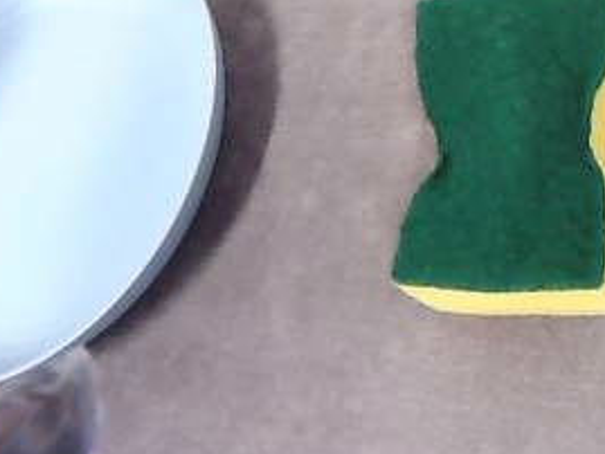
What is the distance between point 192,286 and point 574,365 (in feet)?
0.487

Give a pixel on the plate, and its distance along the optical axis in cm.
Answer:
[19, 149], 44.1 cm

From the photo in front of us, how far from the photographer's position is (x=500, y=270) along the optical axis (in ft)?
0.943

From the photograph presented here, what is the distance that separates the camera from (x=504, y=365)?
1.028ft

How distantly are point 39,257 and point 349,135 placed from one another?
0.138 m

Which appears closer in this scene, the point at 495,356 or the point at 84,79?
the point at 495,356

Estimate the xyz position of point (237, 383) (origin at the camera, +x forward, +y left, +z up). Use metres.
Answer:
(0.361, 0.022, -0.055)

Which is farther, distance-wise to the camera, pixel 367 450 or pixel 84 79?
pixel 84 79

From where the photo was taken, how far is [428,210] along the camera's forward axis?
30.8 cm

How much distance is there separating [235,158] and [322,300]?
0.072m

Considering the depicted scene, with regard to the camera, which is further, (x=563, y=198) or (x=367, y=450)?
(x=367, y=450)

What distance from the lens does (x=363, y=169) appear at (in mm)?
360

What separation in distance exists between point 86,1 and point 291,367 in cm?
19.3

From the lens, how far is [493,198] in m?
0.294

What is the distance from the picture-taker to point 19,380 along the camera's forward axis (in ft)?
1.343

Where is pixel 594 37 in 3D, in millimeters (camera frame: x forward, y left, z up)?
(293, -87, 57)

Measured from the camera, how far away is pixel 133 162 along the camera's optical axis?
40.7 cm

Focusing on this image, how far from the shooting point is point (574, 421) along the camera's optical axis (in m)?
0.297

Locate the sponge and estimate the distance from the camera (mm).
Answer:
[511, 144], 295 mm
